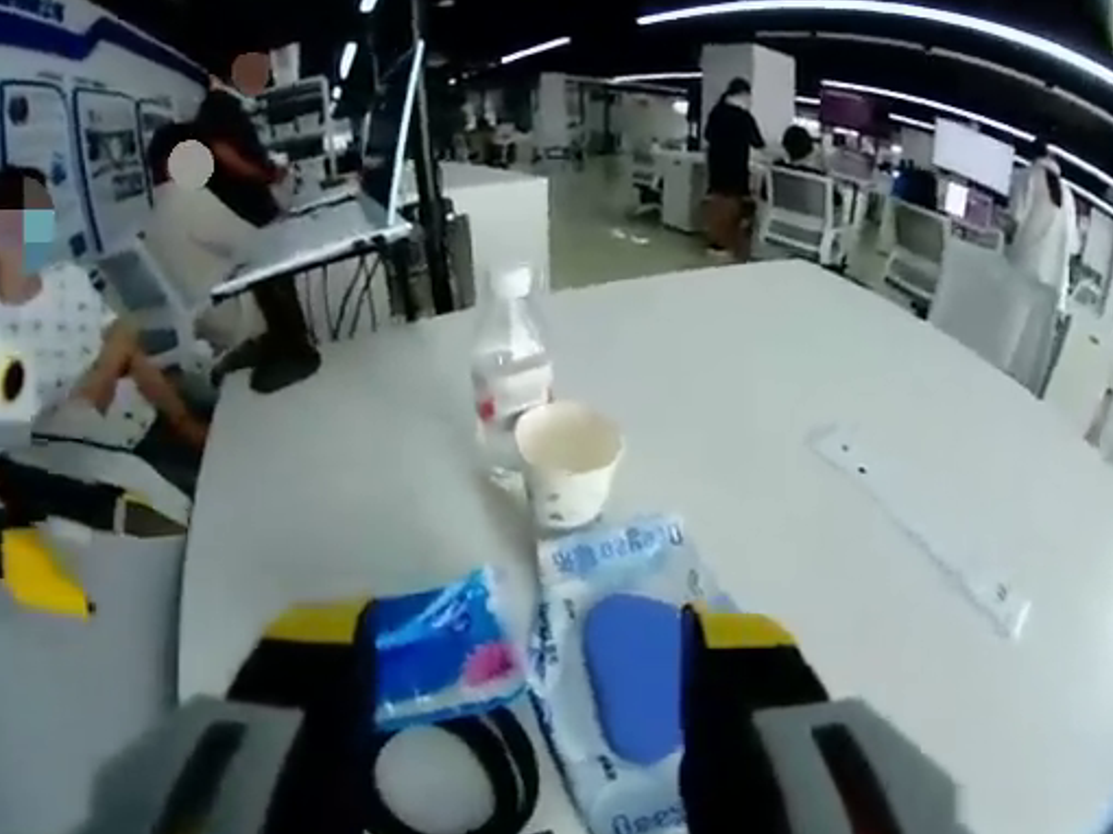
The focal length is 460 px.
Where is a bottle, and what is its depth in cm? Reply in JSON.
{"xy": [513, 372], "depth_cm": 30.0}
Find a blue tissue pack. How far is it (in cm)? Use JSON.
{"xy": [450, 660], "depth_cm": 21.1}
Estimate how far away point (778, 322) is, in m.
0.611
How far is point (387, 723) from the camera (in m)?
0.180
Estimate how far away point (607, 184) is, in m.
4.554
